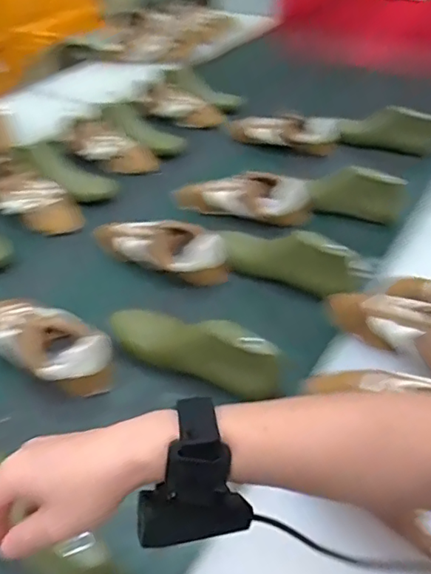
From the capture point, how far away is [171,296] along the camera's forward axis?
0.92 metres

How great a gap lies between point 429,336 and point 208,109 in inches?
35.23

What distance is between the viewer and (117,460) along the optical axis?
0.31 m

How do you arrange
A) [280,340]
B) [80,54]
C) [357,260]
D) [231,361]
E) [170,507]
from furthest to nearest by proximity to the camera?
[80,54] > [280,340] > [357,260] > [231,361] > [170,507]

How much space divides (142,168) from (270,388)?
0.69m

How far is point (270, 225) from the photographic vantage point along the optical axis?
102.3cm

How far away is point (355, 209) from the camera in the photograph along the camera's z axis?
102.4 cm

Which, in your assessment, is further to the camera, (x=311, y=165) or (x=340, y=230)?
(x=311, y=165)

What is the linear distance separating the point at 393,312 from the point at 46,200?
0.69m

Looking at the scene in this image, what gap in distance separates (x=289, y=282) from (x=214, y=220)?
0.23 meters

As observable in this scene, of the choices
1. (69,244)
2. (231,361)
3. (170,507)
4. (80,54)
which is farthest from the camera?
(80,54)

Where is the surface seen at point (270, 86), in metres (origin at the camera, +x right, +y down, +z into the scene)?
(0.158, -0.573, 1.578)

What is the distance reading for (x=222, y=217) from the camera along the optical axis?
1022 millimetres

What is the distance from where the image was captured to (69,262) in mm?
951

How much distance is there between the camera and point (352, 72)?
4.485 ft

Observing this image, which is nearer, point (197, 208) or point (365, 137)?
point (197, 208)

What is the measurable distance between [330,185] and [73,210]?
493mm

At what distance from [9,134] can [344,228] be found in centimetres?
76.1

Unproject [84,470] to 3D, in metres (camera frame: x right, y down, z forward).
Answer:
(-0.075, 0.105, 0.308)

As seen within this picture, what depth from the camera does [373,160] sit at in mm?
1244

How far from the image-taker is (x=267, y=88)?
158.9 cm

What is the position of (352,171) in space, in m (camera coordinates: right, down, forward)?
(0.247, -0.208, 1.000)

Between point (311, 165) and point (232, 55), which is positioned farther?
point (232, 55)
